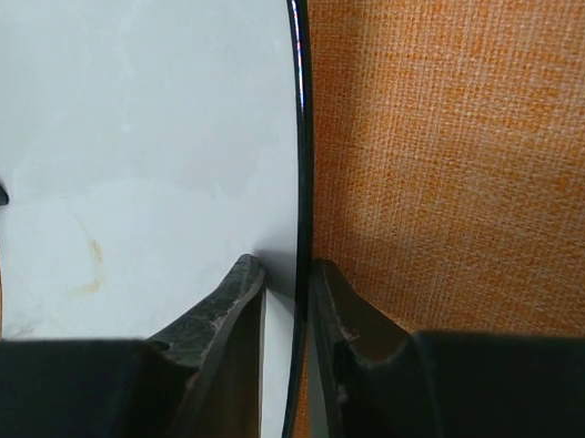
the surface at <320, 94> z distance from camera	13.3 centimeters
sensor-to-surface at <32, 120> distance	21.7 centimeters
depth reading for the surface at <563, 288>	11.3 centimeters
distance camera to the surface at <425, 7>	11.0 centimeters
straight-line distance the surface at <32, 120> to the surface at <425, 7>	19.7 centimeters
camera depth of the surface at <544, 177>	10.8 centimeters
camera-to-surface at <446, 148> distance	11.8 centimeters
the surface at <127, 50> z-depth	16.8 centimeters
